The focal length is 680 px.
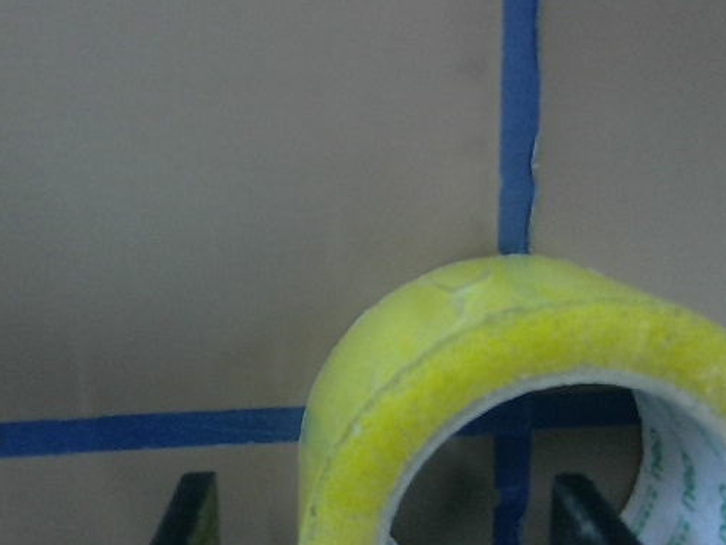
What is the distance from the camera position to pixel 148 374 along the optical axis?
0.625 feet

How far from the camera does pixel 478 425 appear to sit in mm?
202

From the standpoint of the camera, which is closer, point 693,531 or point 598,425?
point 693,531

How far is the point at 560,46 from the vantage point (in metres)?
0.18

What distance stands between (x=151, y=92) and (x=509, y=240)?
0.10 metres

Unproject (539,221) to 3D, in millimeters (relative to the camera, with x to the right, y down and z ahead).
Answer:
(48, -14, 188)

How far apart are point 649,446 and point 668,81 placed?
103mm

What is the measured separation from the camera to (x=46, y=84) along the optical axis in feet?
0.56

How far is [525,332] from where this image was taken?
0.14 m

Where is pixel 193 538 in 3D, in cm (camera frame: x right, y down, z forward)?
(-3.2, 5.0, 13.0)

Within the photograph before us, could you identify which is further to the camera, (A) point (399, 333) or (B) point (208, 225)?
(B) point (208, 225)

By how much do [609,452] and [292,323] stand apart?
4.01 inches

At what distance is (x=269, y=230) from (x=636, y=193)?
100 mm

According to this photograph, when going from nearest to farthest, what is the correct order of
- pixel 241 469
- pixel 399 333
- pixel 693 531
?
pixel 399 333 → pixel 693 531 → pixel 241 469

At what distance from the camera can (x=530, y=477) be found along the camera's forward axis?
207 millimetres

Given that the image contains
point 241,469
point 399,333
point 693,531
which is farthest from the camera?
point 241,469

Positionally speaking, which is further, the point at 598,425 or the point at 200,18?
the point at 598,425

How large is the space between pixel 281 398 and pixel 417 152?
3.09 inches

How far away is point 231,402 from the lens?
0.638ft

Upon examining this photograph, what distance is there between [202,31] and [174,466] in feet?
0.40

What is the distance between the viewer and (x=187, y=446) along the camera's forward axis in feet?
0.65

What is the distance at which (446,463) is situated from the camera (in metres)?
0.20

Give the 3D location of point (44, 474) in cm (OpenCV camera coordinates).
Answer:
(-9.2, 5.8, 19.5)
